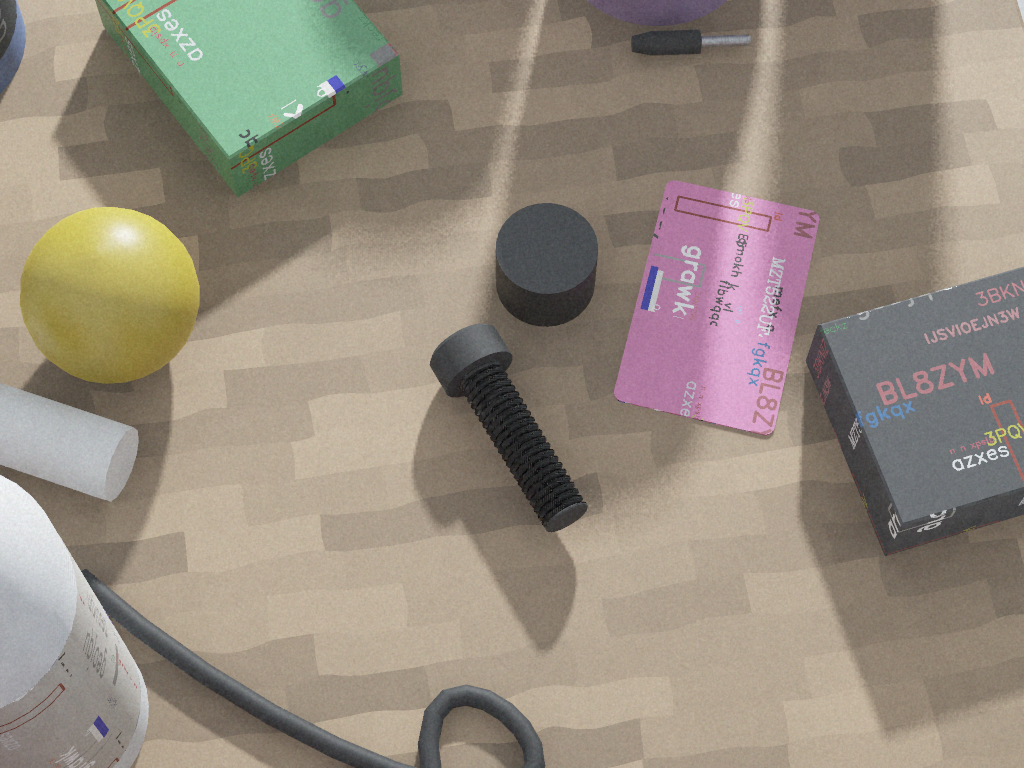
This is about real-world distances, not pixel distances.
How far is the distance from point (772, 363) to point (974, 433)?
0.243 feet

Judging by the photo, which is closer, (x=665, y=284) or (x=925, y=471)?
(x=925, y=471)

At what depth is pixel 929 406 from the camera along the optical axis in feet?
2.048

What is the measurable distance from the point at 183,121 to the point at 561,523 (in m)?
0.197

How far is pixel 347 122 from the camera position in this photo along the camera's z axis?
693mm

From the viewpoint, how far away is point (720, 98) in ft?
2.310

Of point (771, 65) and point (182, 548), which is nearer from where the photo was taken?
point (182, 548)

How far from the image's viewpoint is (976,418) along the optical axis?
0.623 m

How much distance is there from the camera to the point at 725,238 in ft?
2.232

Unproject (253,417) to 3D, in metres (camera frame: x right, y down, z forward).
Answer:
(-0.085, 0.011, 0.653)

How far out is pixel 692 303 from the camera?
2.199 ft

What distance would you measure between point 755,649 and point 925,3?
253 mm

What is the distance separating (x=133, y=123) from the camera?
69.8 cm

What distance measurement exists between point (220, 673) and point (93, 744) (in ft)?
0.191

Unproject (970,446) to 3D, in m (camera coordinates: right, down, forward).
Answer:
(0.143, 0.019, 0.619)

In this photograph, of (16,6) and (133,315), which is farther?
(16,6)

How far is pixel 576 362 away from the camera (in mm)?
662
